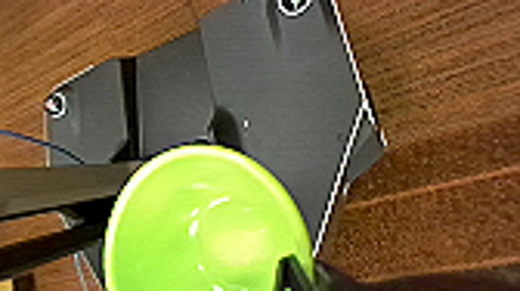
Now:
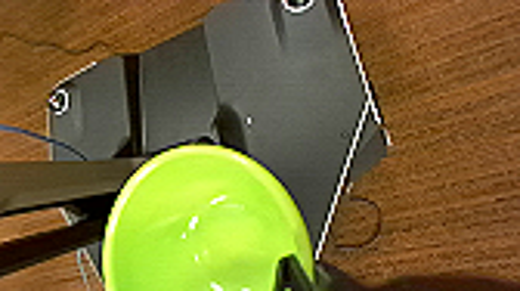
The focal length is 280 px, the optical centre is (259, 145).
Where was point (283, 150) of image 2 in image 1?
[280, 151]
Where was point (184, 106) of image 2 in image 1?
[181, 109]
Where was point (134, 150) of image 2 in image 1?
[131, 153]
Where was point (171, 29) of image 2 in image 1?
[168, 32]
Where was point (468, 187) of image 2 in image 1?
[463, 186]
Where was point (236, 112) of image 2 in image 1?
[233, 116]
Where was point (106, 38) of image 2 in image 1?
[103, 42]
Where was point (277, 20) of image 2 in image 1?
[273, 23]
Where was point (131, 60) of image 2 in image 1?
[128, 63]
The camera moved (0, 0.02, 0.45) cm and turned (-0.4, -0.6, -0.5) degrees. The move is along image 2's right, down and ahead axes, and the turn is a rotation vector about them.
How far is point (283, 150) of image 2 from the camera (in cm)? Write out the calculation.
Same point in image 1: (280, 151)
Lens distortion: small
Without the rotation = (280, 151) rotated by (0.4, 0.6, 0.5) degrees = (283, 149)
Parallax in y = 149 - 150 = -1 px, too small to triangulate
Estimated depth ~ 42.0 cm
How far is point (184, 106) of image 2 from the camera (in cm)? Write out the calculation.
Same point in image 1: (181, 109)
Lens distortion: small
Without the rotation = (181, 109) rotated by (0.4, 0.6, 0.5) degrees = (184, 106)
Parallax in x = 184 - 184 = 0 px, too small to triangulate
Estimated depth ~ 53.5 cm
